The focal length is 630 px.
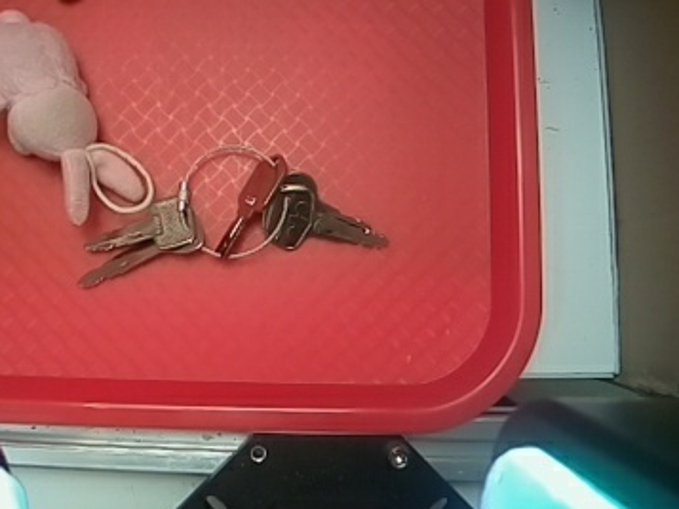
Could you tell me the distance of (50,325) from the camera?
273 millimetres

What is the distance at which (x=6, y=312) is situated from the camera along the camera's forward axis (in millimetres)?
270

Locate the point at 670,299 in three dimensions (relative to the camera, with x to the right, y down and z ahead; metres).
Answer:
(0.137, 0.018, 0.277)

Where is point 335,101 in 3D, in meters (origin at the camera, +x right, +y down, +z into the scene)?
(-0.001, -0.072, 0.296)

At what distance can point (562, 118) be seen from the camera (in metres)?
0.314

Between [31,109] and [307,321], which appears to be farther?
[307,321]

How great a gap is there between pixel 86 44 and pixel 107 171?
69 mm

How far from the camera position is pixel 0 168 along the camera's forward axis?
274 mm

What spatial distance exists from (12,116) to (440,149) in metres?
0.193

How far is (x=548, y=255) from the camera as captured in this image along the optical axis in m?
0.309

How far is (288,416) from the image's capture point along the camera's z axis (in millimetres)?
273

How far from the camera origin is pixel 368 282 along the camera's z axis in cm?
29.3

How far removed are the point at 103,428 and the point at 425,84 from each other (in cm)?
21.9

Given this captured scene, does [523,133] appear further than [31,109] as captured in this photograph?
Yes

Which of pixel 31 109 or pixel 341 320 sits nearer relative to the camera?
pixel 31 109

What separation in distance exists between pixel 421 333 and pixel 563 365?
0.069 meters

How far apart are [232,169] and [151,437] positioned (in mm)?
129

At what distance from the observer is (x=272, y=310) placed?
11.26 inches

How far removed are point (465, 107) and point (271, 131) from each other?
0.301 feet

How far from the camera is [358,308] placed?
291 mm

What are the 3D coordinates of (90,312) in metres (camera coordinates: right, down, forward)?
(-0.113, 0.027, 0.275)
